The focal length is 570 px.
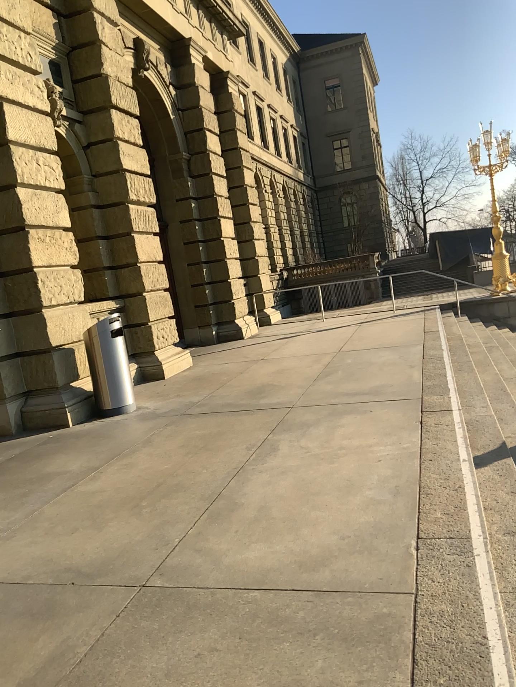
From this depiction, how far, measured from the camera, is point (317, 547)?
3.07 metres

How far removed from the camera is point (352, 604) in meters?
2.54

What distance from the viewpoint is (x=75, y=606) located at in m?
2.84

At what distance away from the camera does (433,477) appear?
3.72m

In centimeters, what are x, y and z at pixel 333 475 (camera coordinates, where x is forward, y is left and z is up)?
(406, -54, -99)

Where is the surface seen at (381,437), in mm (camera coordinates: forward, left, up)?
(4699, -1030, -838)

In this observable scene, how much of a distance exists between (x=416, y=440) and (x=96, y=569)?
8.46 feet

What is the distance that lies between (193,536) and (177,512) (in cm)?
42

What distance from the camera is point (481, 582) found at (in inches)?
101

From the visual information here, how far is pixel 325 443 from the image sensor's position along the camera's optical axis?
4.76 meters

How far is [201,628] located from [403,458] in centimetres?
216

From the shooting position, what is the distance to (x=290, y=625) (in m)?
2.45

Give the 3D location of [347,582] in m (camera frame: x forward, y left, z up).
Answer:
(2.71, -0.43, -1.17)

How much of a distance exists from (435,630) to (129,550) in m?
1.82

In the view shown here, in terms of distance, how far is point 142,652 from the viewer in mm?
2414

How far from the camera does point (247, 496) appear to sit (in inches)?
153
